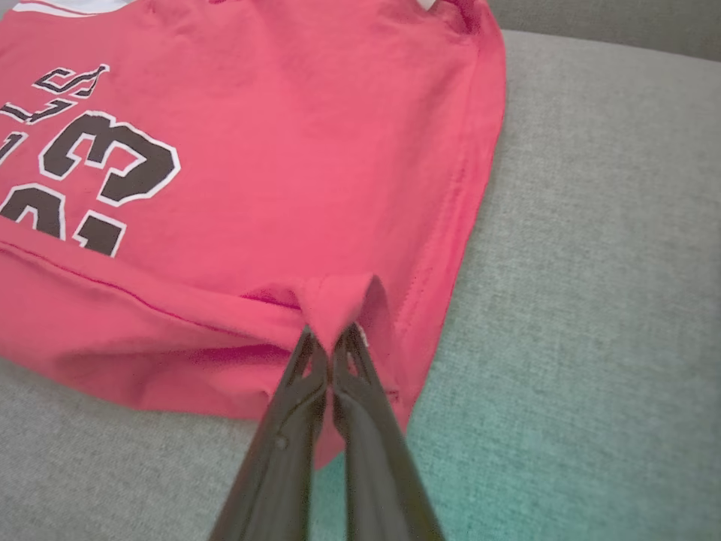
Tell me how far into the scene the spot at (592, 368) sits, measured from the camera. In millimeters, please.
126 millimeters
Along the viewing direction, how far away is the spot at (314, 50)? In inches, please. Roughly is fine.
8 inches
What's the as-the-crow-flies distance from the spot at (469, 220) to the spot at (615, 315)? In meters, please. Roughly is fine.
0.06 meters
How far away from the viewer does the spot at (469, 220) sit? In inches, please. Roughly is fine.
6 inches
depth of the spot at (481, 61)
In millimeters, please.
191 millimeters
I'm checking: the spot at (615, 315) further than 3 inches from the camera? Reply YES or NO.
YES
